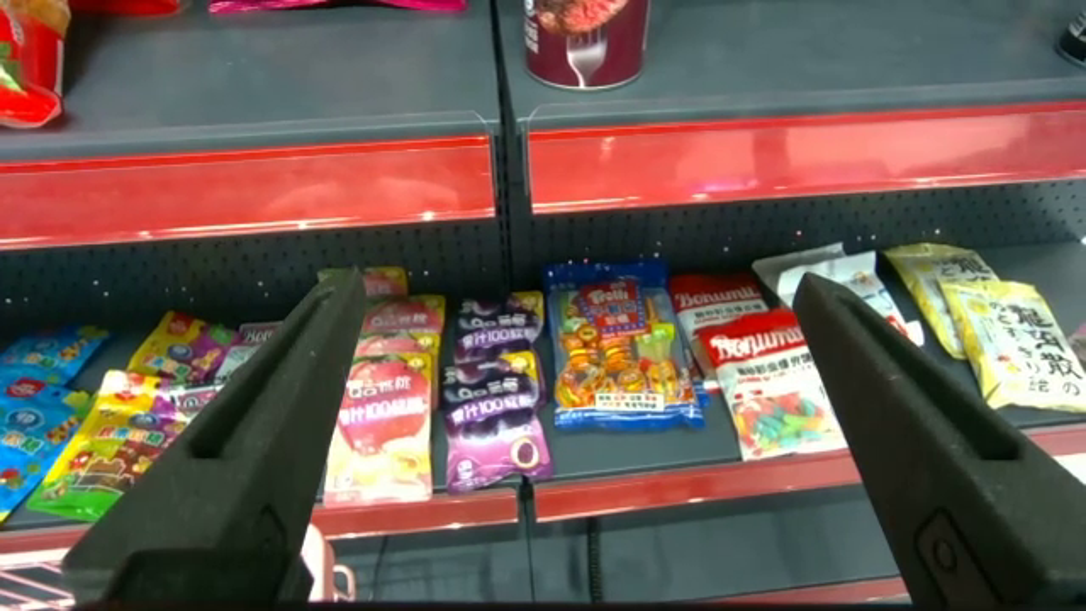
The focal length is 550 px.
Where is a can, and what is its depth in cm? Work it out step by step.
Location: (586, 34)
Edge pixels: (526, 44), (645, 44)
Span in pixels = 645 − 526 = 119 px
Real span ≈ 6.1 cm
Depth = focal length × real span / span in pixels = 550 × 6.1 / 119 = 28.2 cm
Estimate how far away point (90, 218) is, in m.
0.258
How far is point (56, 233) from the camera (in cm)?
26.0
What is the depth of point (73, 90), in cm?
29.1
